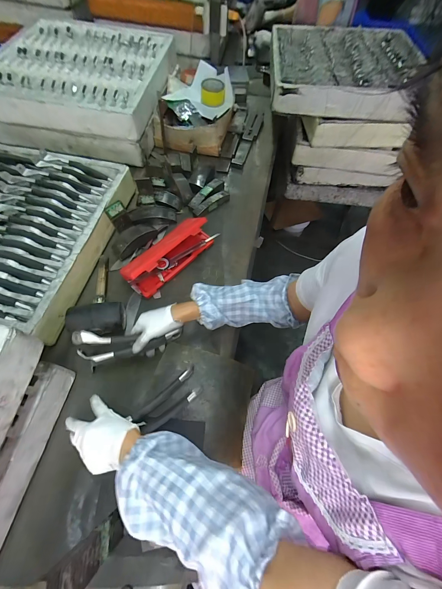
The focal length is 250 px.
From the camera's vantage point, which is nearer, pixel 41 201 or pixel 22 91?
pixel 41 201

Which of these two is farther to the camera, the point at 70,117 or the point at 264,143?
the point at 264,143

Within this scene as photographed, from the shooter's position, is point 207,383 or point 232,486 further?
point 207,383

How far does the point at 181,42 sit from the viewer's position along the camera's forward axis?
3.871 ft

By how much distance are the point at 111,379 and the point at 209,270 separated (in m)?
0.36

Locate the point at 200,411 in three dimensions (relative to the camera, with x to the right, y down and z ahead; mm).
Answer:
(-43, 247, 522)

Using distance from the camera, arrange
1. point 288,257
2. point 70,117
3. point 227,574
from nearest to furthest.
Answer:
1. point 227,574
2. point 70,117
3. point 288,257

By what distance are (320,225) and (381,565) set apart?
1795mm

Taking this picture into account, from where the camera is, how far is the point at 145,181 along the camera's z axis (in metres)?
0.69

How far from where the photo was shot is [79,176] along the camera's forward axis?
28.97 inches

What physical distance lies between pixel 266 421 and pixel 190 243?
49.0 cm

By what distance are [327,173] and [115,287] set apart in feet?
3.29

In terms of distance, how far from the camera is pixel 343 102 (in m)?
0.86

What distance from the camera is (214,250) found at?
0.72 meters

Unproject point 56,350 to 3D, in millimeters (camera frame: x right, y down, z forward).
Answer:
(-381, 130, 575)

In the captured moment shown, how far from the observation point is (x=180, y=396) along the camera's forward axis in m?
0.54

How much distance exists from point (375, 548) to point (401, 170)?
1279 mm

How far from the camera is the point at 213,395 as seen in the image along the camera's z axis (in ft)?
1.76

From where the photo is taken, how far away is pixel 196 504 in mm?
302

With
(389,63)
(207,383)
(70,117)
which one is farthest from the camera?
(389,63)

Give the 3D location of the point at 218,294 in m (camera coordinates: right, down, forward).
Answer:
(-0.005, 0.000, 0.517)

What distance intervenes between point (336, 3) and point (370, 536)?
1.96 meters

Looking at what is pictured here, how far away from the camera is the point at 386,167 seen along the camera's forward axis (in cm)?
103.7
